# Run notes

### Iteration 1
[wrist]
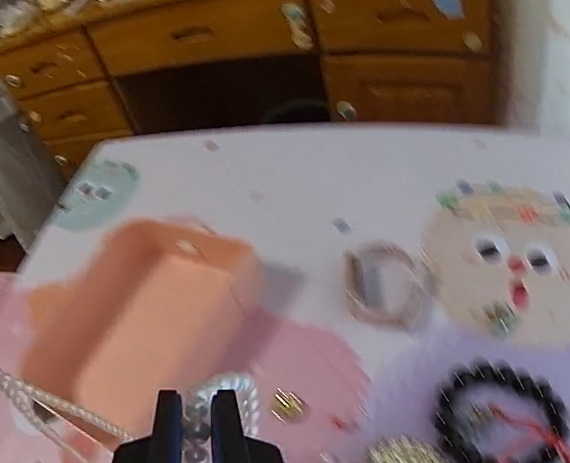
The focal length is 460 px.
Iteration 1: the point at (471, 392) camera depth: 10.9 inches

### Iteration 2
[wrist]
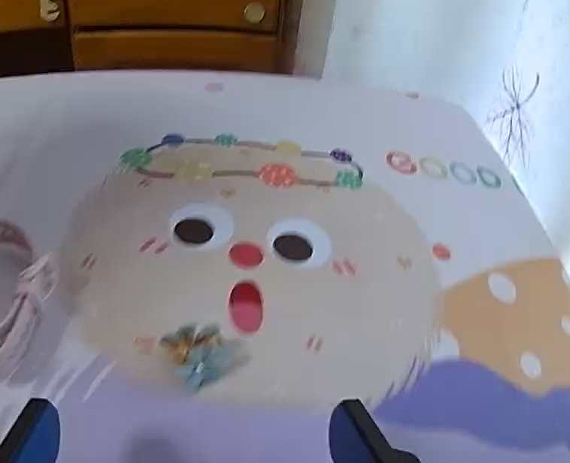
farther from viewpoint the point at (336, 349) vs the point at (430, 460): the point at (336, 349)
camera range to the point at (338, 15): 15.0 inches
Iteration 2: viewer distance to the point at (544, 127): 10.0 inches
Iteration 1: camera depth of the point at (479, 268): 13.5 inches
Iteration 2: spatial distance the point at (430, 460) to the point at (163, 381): 4.0 inches
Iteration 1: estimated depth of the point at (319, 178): 17.5 inches
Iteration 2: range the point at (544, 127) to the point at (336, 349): 7.9 inches
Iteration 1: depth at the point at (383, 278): 13.9 inches
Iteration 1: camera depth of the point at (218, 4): 31.8 inches
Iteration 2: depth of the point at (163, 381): 6.0 inches
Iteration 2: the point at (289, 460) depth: 5.5 inches
